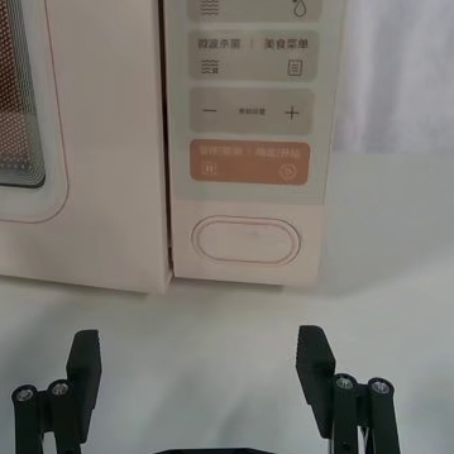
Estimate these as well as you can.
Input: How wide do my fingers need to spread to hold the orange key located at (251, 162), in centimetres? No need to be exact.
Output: That'd be about 2 centimetres.
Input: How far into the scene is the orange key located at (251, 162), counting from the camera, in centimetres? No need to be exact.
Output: Roughly 25 centimetres.
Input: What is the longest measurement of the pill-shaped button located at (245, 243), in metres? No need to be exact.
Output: 0.06 metres, roughly.
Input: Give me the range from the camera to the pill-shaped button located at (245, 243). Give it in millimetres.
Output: About 269 millimetres.
